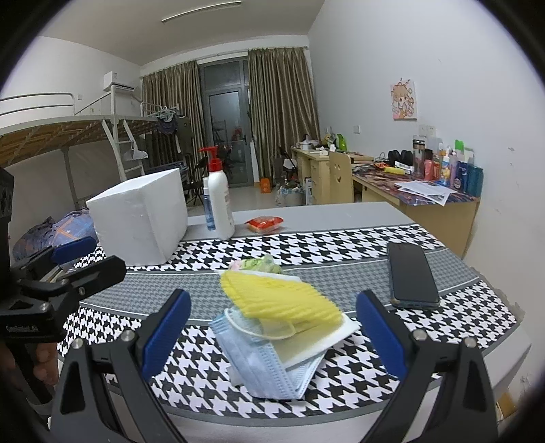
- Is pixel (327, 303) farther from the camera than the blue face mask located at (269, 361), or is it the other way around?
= pixel (327, 303)
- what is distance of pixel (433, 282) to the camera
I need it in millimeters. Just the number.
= 235
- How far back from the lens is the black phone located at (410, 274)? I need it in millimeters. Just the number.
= 264
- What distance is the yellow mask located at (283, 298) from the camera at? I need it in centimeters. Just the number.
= 17.2
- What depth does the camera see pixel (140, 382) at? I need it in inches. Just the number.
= 1.7
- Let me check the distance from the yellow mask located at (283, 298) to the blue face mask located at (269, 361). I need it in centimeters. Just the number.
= 5.6
